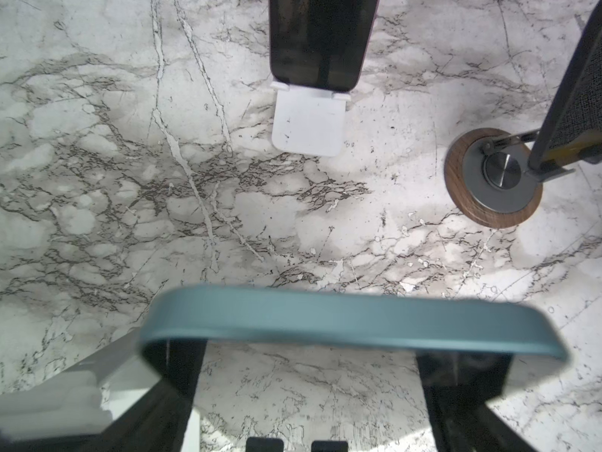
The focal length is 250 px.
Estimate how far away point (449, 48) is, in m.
0.271
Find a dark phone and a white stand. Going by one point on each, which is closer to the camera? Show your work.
Dark phone: pixel (317, 30), depth: about 17.5 cm
White stand: pixel (310, 112), depth: about 23.8 cm
Depths: 17.5 < 23.8
Answer: dark phone
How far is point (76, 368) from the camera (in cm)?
12.5
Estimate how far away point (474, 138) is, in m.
0.244
